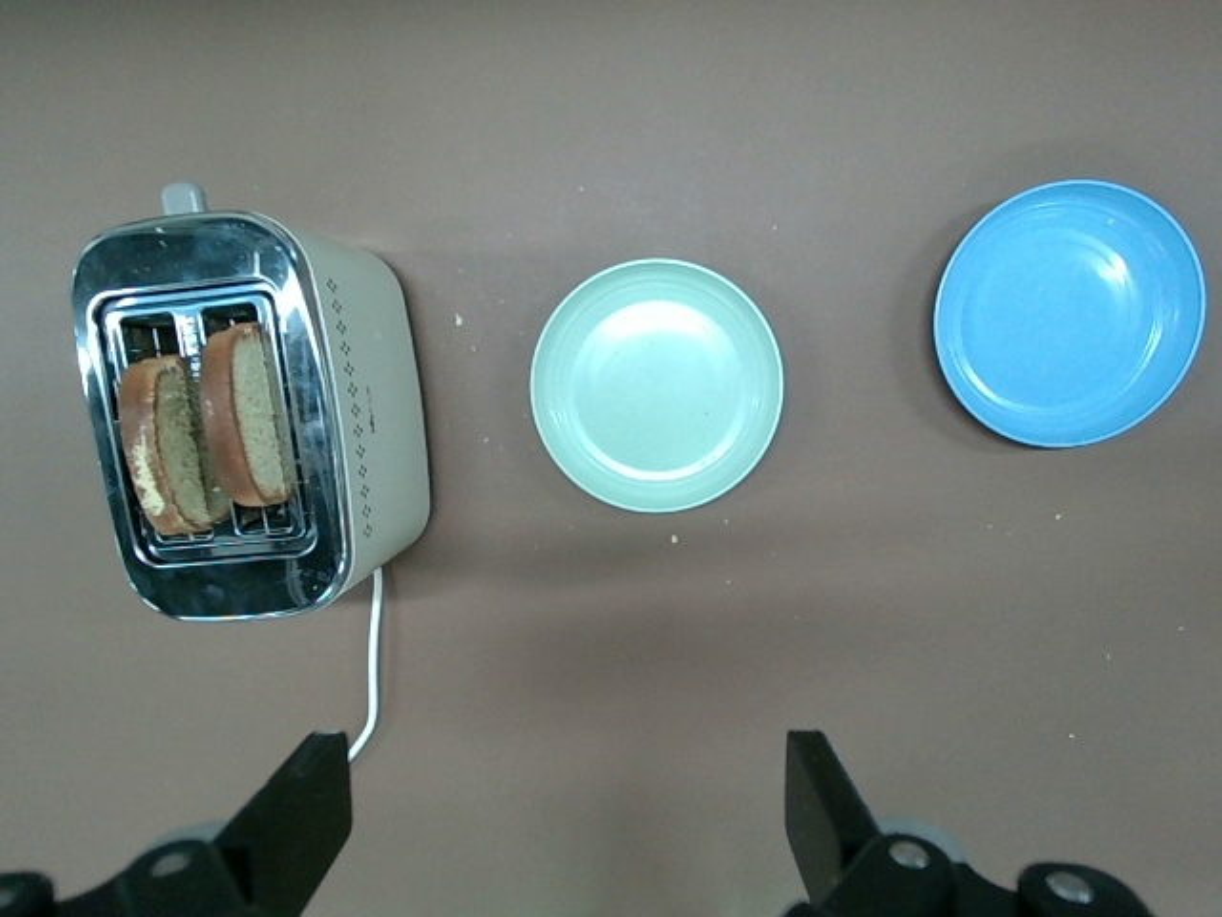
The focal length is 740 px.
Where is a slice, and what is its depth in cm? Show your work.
Position in the image: (243, 409)
Opposite edges: (227, 329), (259, 504)
Apparent size = √((259 - 227)² + (504 - 329)²) = 178 px
Actual size ≈ 9.9 cm
Depth = focal length × actual size / apparent size = 740 × 9.9 / 178 = 41.2 cm
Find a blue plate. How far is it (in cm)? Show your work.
Position in the image: (1072, 295)
Opposite edges: (971, 412), (1168, 214)
Apparent size = √((1168 - 971)² + (412 - 214)²) = 279 px
Actual size ≈ 19.9 cm
Depth = focal length × actual size / apparent size = 740 × 19.9 / 279 = 52.8 cm
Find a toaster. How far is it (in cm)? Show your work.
Position in the image: (159, 285)
Opposite edges: (222, 212), (289, 613)
Apparent size = √((289 - 222)² + (613 - 212)²) = 407 px
Actual size ≈ 24.4 cm
Depth = focal length × actual size / apparent size = 740 × 24.4 / 407 = 44.4 cm
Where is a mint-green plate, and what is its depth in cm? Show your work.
Position in the image: (655, 373)
Opposite edges: (656, 260), (656, 511)
Apparent size = 511 - 260 = 251 px
Actual size ≈ 19.8 cm
Depth = focal length × actual size / apparent size = 740 × 19.8 / 251 = 58.4 cm
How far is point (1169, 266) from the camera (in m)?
0.551
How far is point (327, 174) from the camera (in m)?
0.599
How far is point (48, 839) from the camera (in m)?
0.713
